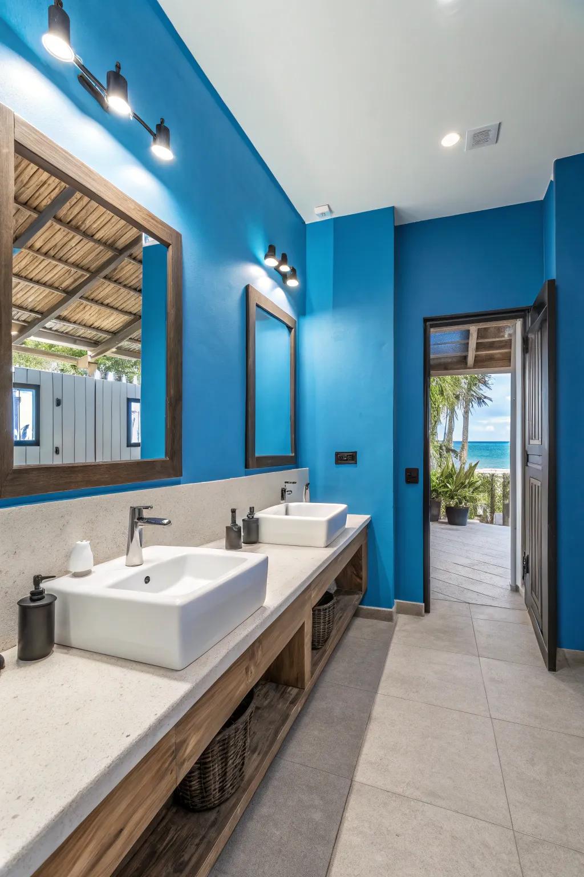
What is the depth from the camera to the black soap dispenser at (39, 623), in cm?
95.9
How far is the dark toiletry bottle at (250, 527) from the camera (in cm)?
204.7
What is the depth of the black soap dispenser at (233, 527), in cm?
180.1
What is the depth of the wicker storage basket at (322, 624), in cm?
219.1
